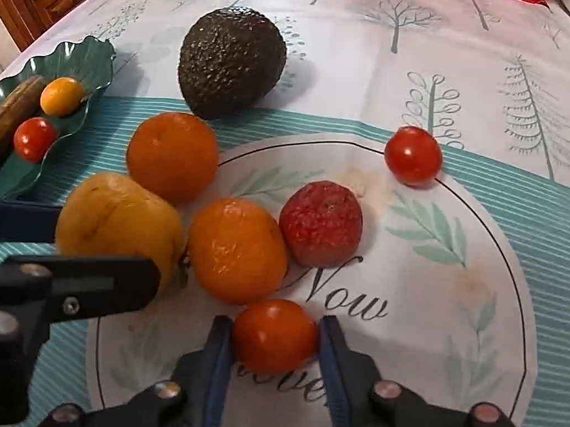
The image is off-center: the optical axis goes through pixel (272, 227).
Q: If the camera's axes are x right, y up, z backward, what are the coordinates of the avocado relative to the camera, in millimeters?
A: (-22, 91, -156)
